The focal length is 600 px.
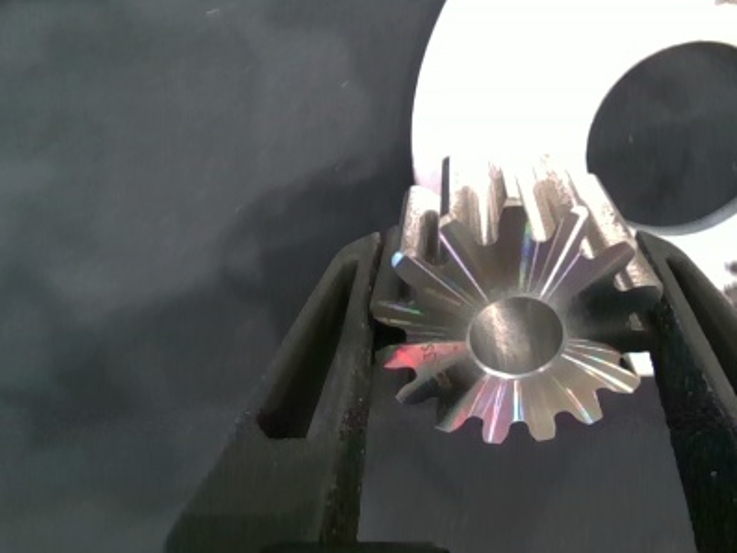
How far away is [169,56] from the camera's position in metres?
0.158

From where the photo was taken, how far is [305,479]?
7.2 centimetres

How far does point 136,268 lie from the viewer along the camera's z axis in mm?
186

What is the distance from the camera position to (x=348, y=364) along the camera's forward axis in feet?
0.295

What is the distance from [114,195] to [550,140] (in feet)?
0.393

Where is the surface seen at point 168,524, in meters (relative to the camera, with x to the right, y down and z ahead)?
(-0.072, 0.091, 0.231)

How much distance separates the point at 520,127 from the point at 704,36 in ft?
0.159

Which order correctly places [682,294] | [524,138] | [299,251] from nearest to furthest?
1. [682,294]
2. [524,138]
3. [299,251]

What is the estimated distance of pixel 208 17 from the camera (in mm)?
153

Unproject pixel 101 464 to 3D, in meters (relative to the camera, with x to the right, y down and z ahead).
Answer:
(-0.091, 0.065, 0.221)

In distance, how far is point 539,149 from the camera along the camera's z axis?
0.502ft

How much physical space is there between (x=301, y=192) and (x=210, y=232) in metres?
0.030

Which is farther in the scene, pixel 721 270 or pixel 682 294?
pixel 721 270

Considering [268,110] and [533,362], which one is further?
[268,110]

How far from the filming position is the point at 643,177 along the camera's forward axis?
0.503ft

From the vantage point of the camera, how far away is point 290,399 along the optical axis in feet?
0.284

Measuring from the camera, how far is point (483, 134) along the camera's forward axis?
0.502ft

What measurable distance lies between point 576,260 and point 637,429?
12.4cm

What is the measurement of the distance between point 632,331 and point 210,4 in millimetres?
123

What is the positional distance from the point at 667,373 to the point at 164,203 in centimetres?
13.8

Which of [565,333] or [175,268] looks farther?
[175,268]

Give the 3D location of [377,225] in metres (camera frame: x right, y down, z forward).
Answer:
(0.003, -0.014, 0.171)

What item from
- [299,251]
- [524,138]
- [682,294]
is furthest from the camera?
[299,251]
